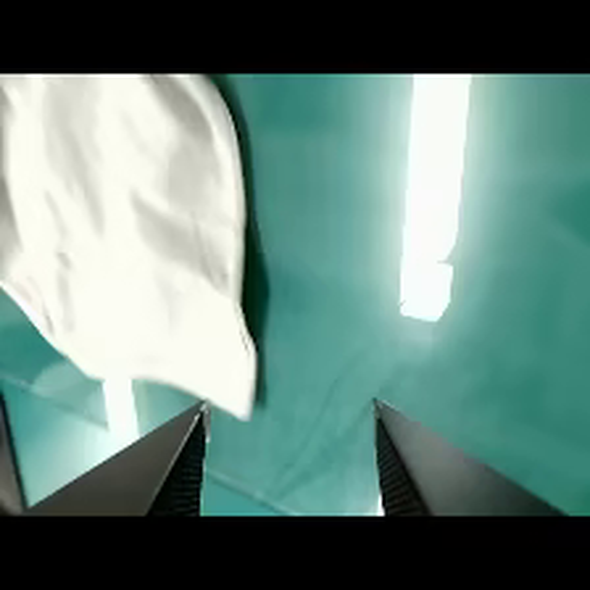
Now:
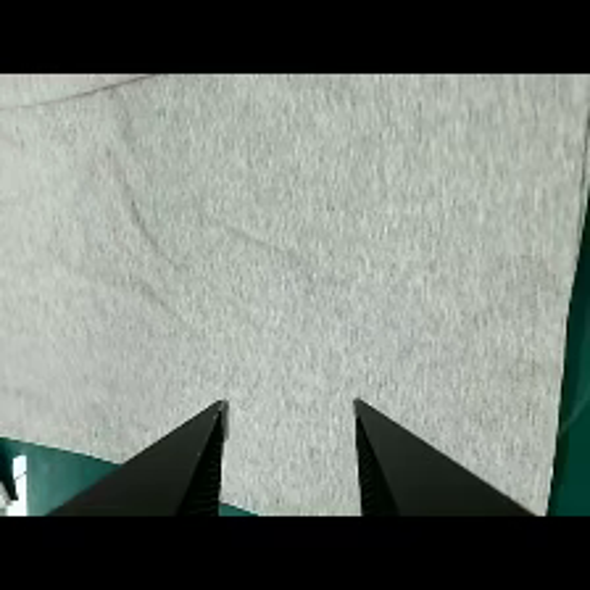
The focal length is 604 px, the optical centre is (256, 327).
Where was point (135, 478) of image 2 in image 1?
on the gripper
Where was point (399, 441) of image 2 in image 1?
on the gripper
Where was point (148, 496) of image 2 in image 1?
on the gripper
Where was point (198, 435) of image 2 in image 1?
on the gripper
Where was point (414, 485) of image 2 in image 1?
on the gripper
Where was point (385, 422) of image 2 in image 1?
on the gripper
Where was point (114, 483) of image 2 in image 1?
on the gripper
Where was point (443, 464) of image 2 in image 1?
on the gripper
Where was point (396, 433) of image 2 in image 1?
on the gripper
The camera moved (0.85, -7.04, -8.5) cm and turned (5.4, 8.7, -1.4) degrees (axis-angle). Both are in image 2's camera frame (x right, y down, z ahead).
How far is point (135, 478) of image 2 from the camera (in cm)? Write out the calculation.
Same point in image 1: it moves with the camera, so can't triangulate
Estimated depth: about 11.7 cm
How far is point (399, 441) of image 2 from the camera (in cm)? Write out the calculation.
Same point in image 1: it moves with the camera, so can't triangulate
Estimated depth: about 14.0 cm
